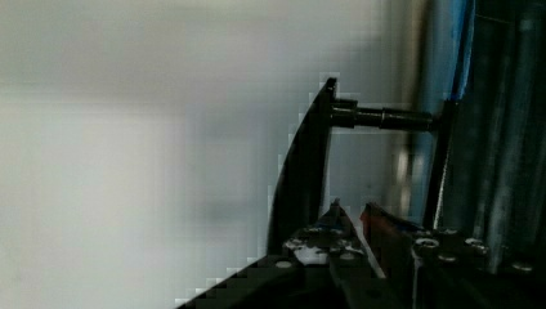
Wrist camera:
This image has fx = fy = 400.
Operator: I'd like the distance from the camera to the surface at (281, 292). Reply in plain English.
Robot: It's 9.9cm away.
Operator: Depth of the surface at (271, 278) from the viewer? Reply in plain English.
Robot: 9.9cm from the camera.
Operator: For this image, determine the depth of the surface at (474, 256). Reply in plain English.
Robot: Somewhere near 11.3cm.
